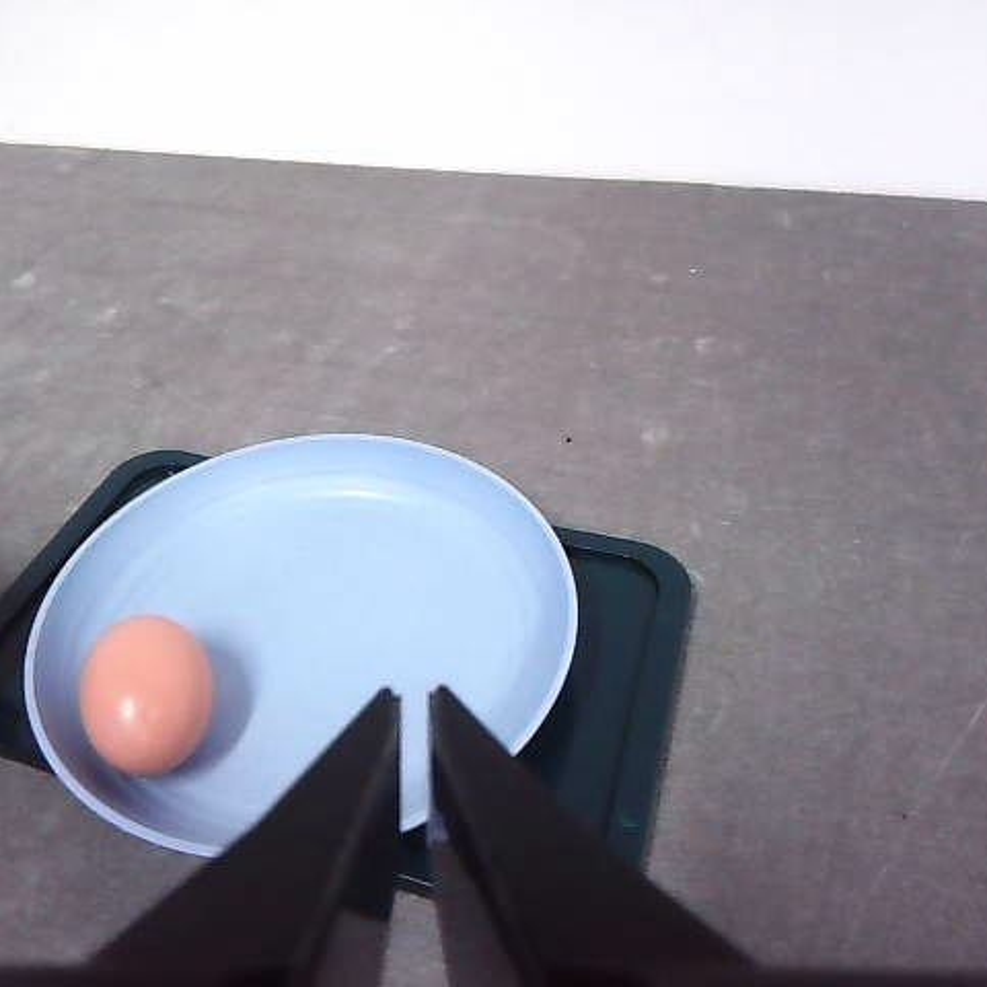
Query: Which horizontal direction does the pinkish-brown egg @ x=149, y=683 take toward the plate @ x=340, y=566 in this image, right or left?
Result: Right.
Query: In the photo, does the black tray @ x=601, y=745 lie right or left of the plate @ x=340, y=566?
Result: Right.
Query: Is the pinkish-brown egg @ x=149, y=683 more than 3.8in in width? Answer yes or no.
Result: No.
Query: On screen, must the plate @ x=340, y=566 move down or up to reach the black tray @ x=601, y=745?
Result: Down.
